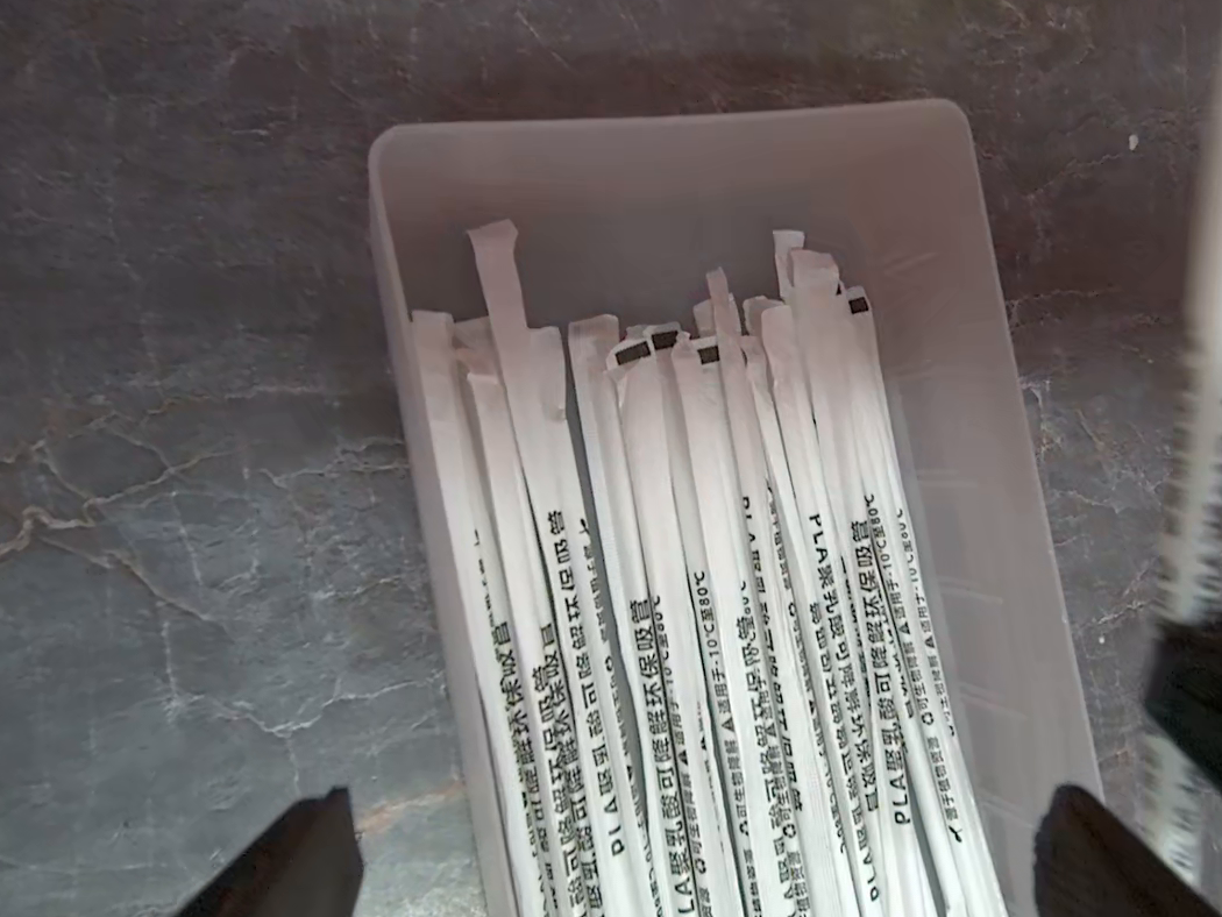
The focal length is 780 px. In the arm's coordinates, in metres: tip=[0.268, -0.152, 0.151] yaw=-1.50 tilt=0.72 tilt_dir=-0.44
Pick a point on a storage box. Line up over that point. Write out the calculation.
Storage box: pixel (632, 200)
Where the gripper would land: (505, 651)
Error right in the picture ≈ 0.038 m
Error up in the picture ≈ 0.127 m
Picture right, in the arm's axes = (cos(yaw), sin(yaw)) = (cos(-1.50), sin(-1.50)) = (0.071, -0.997)
Picture up, in the arm's axes = (-sin(yaw), cos(yaw)) = (0.997, 0.071)
Move = error right × picture right + error up × picture up = 0.038 × (0.071, -0.997) + 0.127 × (0.997, 0.071) = (0.129, -0.029) m
New position = tip + move = (0.268, -0.152) + (0.129, -0.029) = (0.397, -0.181) m
Length of the move = √(0.129² + (-0.029)²) = 0.132 m
Lined up already (within 0.02 m)? 0.132 ≥ 0.02, so no
